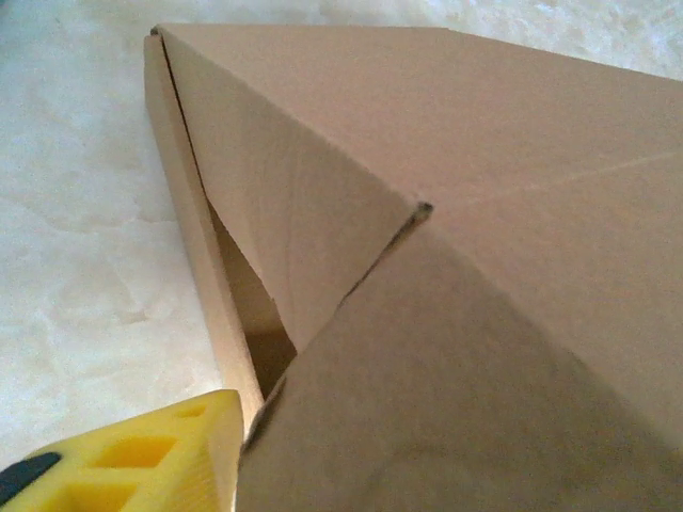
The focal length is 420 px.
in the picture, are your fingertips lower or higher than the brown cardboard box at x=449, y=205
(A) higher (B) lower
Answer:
(B) lower
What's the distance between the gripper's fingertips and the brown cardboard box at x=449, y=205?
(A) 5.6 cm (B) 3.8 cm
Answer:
(A) 5.6 cm
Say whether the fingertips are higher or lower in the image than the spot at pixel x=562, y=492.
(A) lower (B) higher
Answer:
(B) higher
